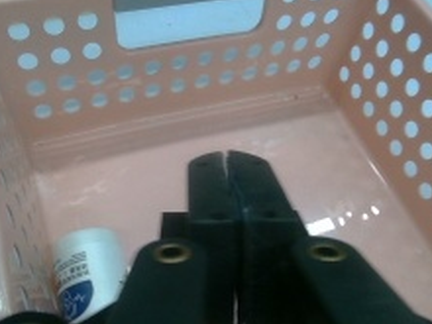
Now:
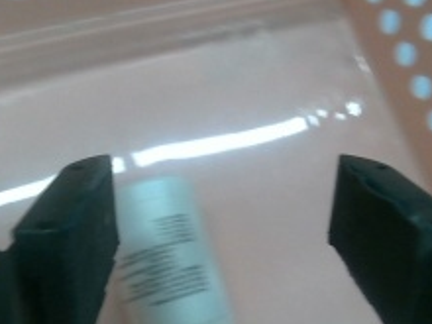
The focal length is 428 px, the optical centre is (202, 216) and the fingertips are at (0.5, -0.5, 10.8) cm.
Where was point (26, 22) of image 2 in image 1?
[126, 117]
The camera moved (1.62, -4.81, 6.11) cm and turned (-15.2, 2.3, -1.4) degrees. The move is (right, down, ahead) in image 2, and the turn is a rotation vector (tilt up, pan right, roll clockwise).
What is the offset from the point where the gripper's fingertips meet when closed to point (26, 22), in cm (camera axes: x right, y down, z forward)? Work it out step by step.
Same point in image 1: (126, 117)
Lens distortion: small
Without the rotation = (126, 117) rotated by (15.2, -2.3, 1.4) degrees = (103, -18)
Parallax in x = 103 - 26 = 77 px
Pixels from centre = 103 - 202 = -99 px
Depth = (focal length * move right - pixels from centre * move ahead) / parallax = (428 * 1.62 - (-99) * 6.11) / 77 = (693.36 - (-604.89)) / 77 = 1298.25 / 77 = 16.9 cm
Right of the camera = (x - centre x) * depth / focal length = (26 - 202) * 16.9 / 428 = -6.9 cm
Down from the camera = (y - centre y) * depth / focal length = (22 - 216) * 16.9 / 428 = -7.7 cm
From the fingertips = (right, down, depth) - fingertips = (-6.9, -7.7, 16.9) - (0.5, -0.5, 10.8) = (-7.4, -7.2, 6.1) cm
If I closed now, would that point be between the fingertips? no
